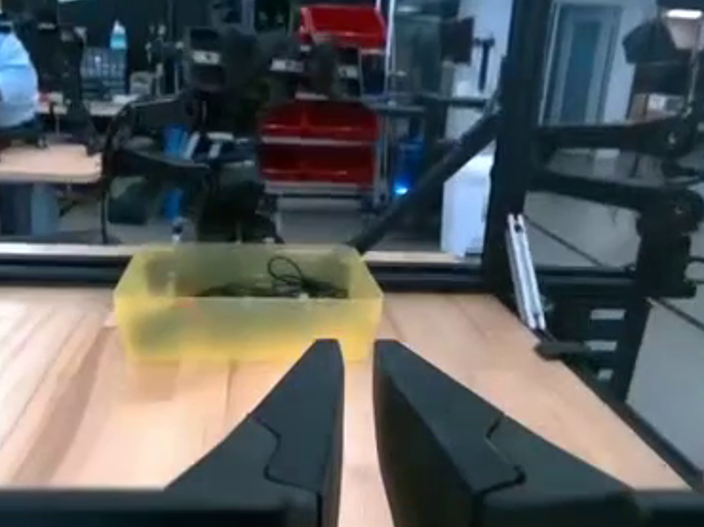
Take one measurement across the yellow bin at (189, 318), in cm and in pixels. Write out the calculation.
True size ~ 24.6 cm
Edges: (114, 304), (381, 300)
Size in pixels = sqrt((381 - 114)**2 + (304 - 300)**2) = 267 px
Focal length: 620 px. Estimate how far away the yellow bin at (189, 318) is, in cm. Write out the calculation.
Distance = focal length * true size / size in pixels = 620 * 24.6 / 267 = 57.1 cm
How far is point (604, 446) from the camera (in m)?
0.48
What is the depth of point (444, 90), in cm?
436.5
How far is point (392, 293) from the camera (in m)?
0.81
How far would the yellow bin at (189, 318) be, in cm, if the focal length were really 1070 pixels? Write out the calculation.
Distance = focal length * true size / size in pixels = 1070 * 24.6 / 267 = 98.6 cm
